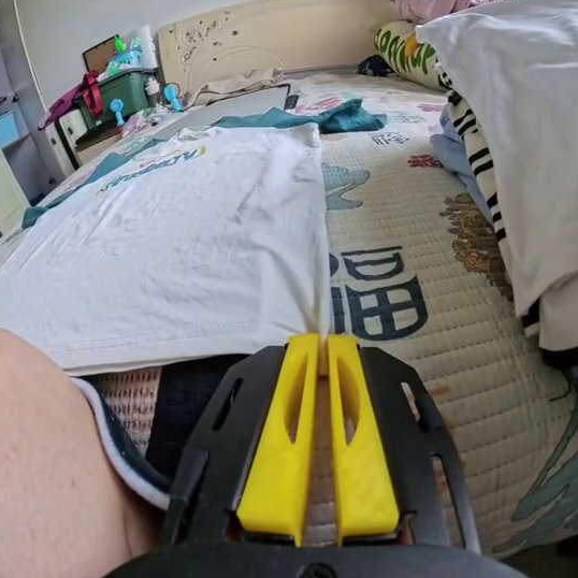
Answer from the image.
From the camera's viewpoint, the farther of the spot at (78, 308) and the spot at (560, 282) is the spot at (78, 308).
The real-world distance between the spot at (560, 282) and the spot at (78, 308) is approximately 13 in.
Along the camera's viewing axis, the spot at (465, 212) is 9 in out.
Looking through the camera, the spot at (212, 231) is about 10 in away.
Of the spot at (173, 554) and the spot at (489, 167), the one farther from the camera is the spot at (489, 167).
